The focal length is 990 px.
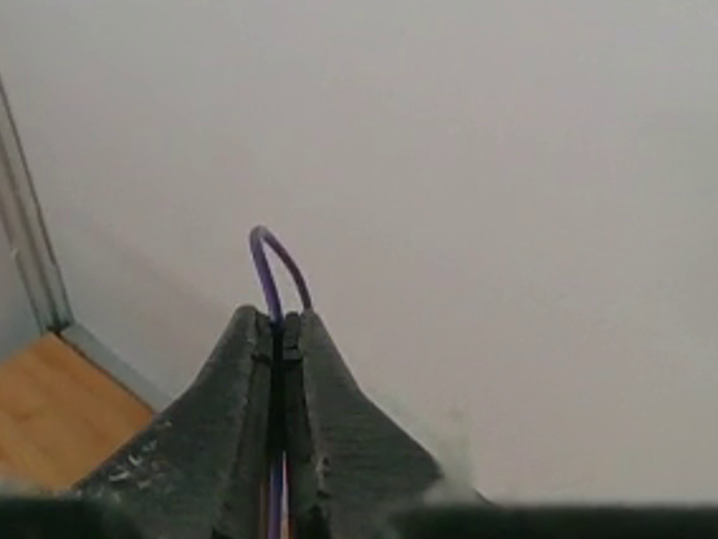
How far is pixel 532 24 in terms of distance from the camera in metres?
0.43

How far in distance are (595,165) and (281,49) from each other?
0.689 ft

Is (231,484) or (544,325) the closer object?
(231,484)

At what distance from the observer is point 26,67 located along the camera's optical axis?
849 millimetres

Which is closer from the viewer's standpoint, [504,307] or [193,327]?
[504,307]

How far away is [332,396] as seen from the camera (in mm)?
107

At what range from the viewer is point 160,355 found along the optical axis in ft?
3.05

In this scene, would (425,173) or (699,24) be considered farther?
(425,173)

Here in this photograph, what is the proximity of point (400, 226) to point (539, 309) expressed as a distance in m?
0.10

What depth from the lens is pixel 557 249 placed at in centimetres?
48.7

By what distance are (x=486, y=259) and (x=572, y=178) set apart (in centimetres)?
8.4

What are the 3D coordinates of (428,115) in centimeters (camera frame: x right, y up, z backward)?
(3.5, 7.9, -50.5)

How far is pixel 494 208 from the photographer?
1.657 feet

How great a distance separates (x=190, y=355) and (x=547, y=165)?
0.49 meters

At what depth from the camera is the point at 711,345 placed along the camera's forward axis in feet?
1.47

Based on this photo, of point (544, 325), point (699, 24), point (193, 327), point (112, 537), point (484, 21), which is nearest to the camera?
point (112, 537)

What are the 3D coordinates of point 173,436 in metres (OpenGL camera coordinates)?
(-0.018, -0.016, -0.094)

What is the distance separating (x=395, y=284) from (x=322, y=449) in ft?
1.66

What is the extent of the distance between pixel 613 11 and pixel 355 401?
330 mm

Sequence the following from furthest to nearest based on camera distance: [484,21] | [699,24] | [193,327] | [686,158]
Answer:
[193,327], [484,21], [686,158], [699,24]

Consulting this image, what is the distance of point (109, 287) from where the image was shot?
94.4 cm

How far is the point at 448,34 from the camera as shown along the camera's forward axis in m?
0.47

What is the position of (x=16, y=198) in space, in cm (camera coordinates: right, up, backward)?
(-35.3, 7.3, -98.8)
